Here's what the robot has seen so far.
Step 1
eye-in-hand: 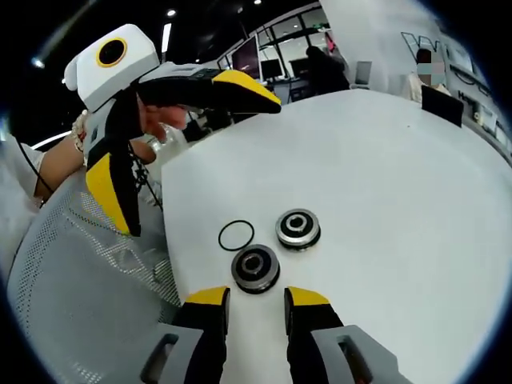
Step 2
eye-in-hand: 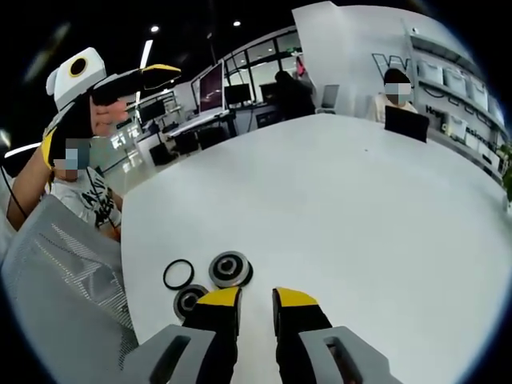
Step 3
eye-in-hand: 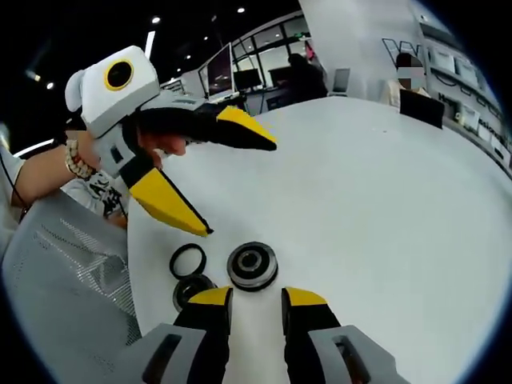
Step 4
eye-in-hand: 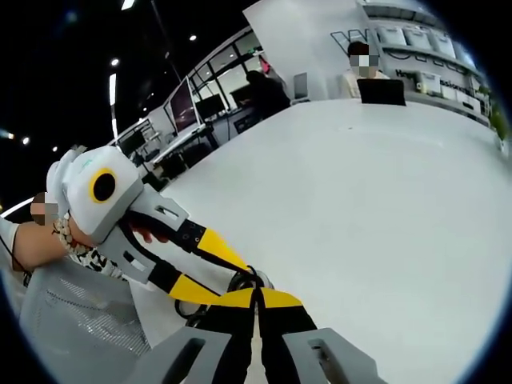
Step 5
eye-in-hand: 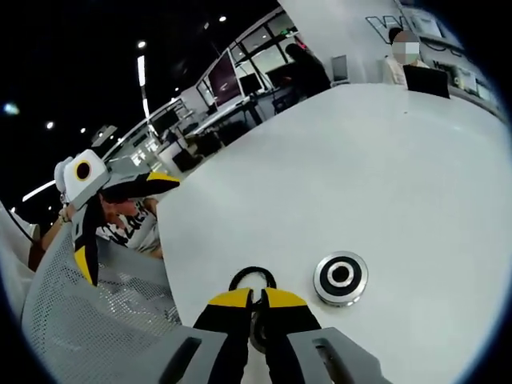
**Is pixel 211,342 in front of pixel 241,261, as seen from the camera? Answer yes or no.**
yes

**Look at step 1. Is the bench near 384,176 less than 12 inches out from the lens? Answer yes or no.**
yes

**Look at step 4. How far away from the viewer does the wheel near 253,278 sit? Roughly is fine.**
Around 6 inches.

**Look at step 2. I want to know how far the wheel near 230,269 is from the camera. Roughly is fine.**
6 inches, roughly.

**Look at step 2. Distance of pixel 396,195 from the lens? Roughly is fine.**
Maybe 9 inches.

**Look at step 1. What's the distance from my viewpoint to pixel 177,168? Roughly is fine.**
About 16 inches.

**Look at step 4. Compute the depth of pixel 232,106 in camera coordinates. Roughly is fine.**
133 inches or so.

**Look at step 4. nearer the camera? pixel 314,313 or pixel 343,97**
The nearer one is pixel 314,313.

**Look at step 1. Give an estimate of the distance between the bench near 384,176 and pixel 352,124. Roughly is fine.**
My estimate is 9 inches.

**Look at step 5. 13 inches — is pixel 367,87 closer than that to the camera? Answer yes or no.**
no

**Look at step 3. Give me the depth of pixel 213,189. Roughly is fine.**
Roughly 10 inches.

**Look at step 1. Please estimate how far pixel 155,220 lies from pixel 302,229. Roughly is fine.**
Straight line: 10 inches.

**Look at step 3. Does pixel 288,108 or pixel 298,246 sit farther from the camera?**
Pixel 288,108, it's more distant.

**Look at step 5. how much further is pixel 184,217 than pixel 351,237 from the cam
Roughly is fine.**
About 7 inches further away.

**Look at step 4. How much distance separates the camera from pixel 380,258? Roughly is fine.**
It's about 5 inches away.

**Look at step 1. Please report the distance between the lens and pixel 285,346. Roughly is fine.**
4 inches, roughly.

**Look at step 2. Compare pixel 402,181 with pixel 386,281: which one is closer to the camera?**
I'd say pixel 386,281.

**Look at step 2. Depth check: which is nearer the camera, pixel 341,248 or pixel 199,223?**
Pixel 341,248 sits closer.

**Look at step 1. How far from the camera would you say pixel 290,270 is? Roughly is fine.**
Depth: 6 inches.

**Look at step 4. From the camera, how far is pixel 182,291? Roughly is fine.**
Roughly 4 inches from the viewpoint.

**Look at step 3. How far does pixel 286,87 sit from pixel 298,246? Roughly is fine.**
Roughly 86 inches in a straight line.

